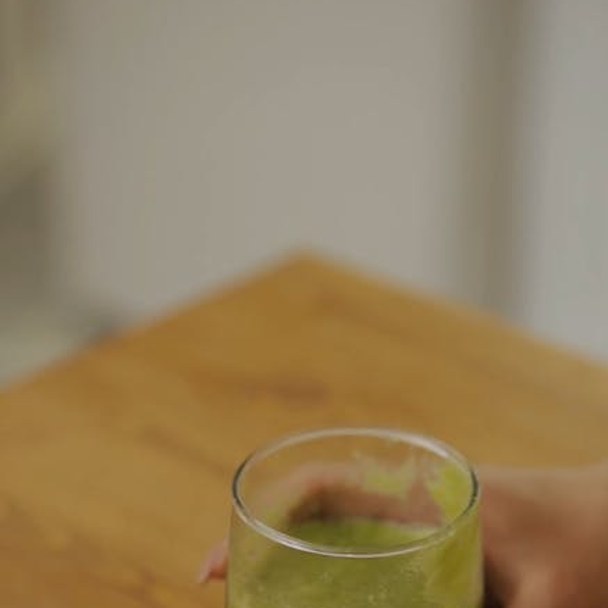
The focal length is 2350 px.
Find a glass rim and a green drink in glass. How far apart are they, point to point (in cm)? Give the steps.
Glass rim: pixel (358, 434), depth ~ 80.8 cm
Green drink in glass: pixel (352, 605), depth ~ 73.5 cm
Offset across the image ~ 5.6 cm
Depth offset = 80.8 - 73.5 = 7.3 cm
Distance = sqrt(offset across the image**2 + depth offset**2) = sqrt(5.6**2 + 7.3**2) = 9.2 cm
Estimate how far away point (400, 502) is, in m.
0.804
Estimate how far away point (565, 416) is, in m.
0.959
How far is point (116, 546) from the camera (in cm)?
87.5
